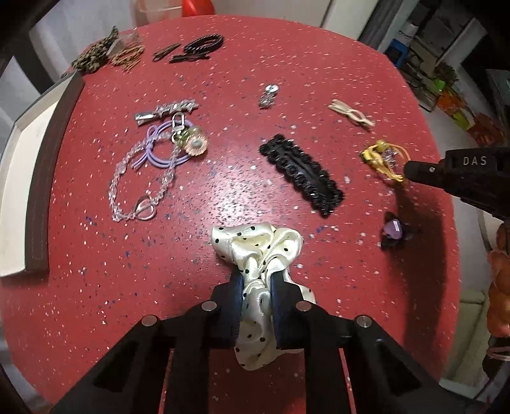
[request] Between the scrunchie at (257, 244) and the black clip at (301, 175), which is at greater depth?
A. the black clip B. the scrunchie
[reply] A. the black clip
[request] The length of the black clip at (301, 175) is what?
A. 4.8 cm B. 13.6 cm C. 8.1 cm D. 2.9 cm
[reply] C. 8.1 cm
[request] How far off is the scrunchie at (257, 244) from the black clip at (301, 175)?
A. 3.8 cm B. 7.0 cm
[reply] B. 7.0 cm
